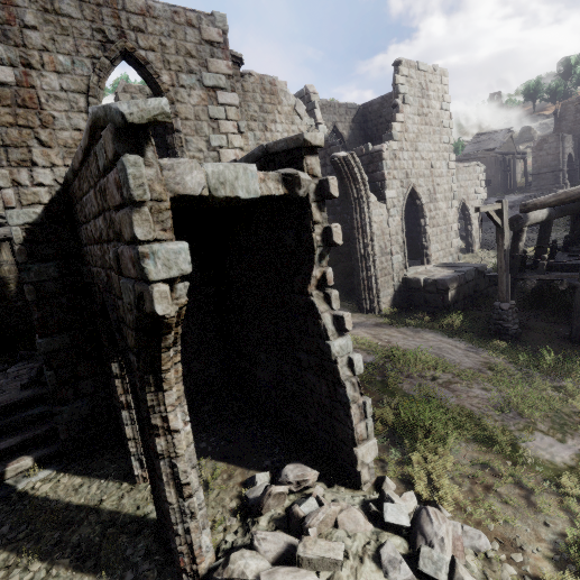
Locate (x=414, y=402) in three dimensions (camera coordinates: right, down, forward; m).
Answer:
(3.15, 2.79, 9.15)

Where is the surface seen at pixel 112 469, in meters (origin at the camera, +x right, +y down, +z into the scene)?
(-3.98, 4.01, 8.46)

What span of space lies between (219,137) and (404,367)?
8.63 meters

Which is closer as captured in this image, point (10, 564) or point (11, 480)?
point (10, 564)

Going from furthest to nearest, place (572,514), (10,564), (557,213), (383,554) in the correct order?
(557,213) > (10,564) > (572,514) > (383,554)

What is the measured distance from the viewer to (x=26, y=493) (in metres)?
8.14

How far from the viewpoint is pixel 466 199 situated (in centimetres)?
2178

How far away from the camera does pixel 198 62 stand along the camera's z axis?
31.8 feet

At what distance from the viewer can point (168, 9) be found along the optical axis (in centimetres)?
912

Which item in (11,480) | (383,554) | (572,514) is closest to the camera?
(383,554)

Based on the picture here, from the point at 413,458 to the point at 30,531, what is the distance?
7.54m

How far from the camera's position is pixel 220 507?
23.2ft

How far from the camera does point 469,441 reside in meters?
8.02

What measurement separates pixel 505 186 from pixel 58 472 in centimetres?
5642

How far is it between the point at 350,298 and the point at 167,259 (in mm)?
14946

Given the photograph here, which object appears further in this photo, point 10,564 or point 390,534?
point 10,564

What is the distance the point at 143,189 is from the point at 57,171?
240 inches

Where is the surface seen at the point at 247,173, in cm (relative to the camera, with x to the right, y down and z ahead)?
(-57, -159, 479)

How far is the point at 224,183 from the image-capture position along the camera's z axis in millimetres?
4618

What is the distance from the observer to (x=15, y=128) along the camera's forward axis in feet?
25.0

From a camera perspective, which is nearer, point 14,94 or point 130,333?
point 130,333

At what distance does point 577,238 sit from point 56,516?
71.3 feet

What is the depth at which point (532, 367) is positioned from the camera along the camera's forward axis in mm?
10192
